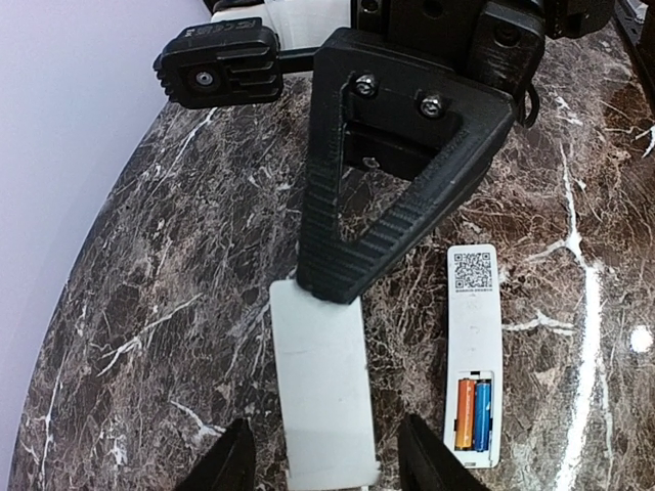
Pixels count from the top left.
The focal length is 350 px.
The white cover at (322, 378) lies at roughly 8.7 cm from the camera.
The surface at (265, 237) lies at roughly 32.4 cm from the camera.
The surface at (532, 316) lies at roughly 21.1 cm from the camera.
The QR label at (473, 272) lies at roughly 22.1 cm from the camera.
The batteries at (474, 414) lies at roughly 18.2 cm from the camera.
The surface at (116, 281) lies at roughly 37.8 cm from the camera.
